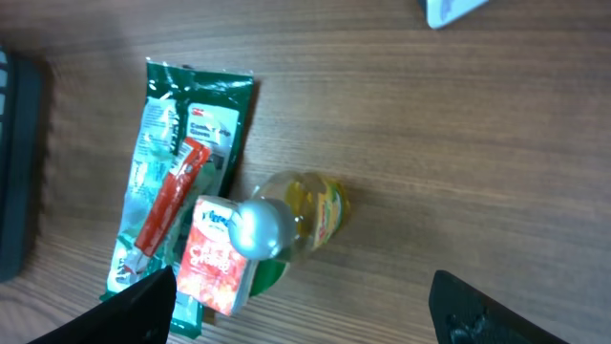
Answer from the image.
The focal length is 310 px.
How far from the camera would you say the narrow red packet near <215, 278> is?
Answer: 22.2 cm
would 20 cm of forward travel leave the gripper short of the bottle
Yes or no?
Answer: No
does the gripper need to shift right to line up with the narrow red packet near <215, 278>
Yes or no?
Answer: No
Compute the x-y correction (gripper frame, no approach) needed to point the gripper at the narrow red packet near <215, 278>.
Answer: 6.3 cm left, 9.1 cm down
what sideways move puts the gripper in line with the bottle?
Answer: 0.5 cm left
